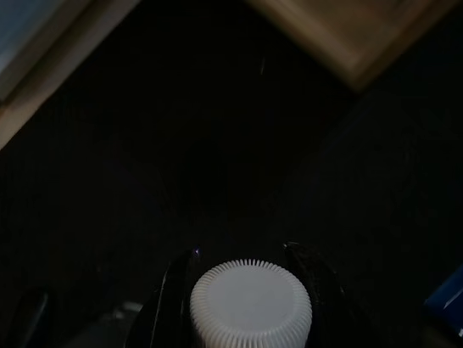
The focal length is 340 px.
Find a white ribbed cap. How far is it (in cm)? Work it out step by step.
Pixel: (249, 305)
Endpoints: (194, 330), (310, 319)
Size in pixels = sqrt((310 - 194)^2 + (330 - 319)^2) = 117 px
True size: about 2.4 cm
Distance from the camera = focal length * true size / size in pixels = 340 * 2.4 / 117 = 7.0 cm
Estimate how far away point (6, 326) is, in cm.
65.2
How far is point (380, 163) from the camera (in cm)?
65.6
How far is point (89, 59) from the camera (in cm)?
69.2
